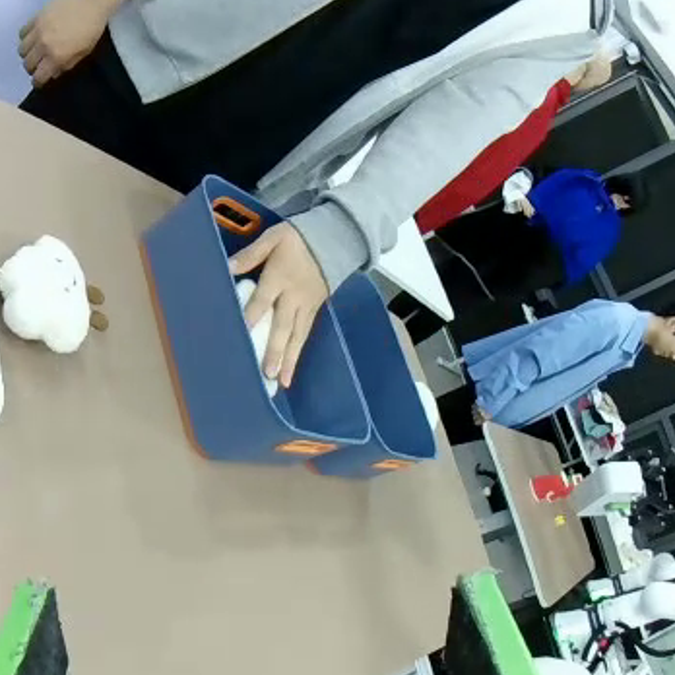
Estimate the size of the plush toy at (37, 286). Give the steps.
Real size ~ 8.7 cm
Edge pixels: (15, 253), (79, 348)
Size in the image = sqrt((79 - 15)**2 + (348 - 253)**2) = 115 px
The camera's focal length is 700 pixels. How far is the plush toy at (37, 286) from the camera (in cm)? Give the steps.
Depth = focal length * real size / size in the image = 700 * 8.7 / 115 = 53.0 cm
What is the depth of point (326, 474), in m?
0.82
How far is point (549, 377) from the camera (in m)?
2.47
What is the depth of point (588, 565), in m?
2.71
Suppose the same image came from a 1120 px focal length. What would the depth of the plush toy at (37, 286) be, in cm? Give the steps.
Depth = focal length * real size / size in the image = 1120 * 8.7 / 115 = 84.7 cm
